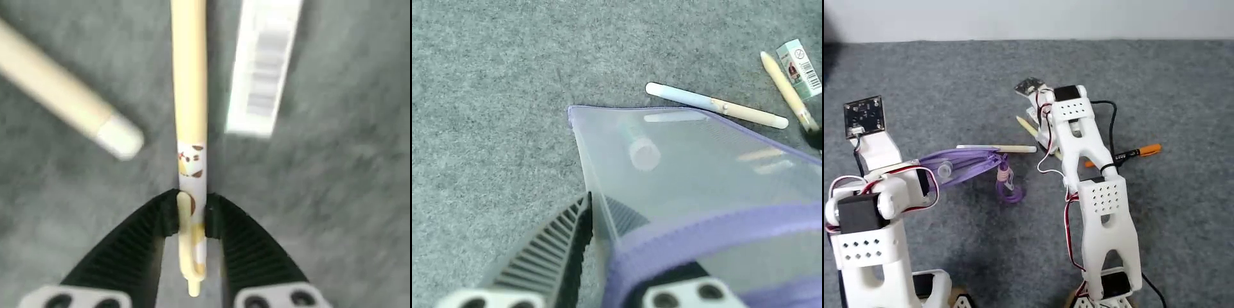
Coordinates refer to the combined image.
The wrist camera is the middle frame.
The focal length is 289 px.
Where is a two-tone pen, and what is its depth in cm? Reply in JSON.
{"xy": [713, 105], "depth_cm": 27.9}
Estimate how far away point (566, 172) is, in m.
0.26
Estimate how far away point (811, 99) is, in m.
0.30
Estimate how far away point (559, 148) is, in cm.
26.7
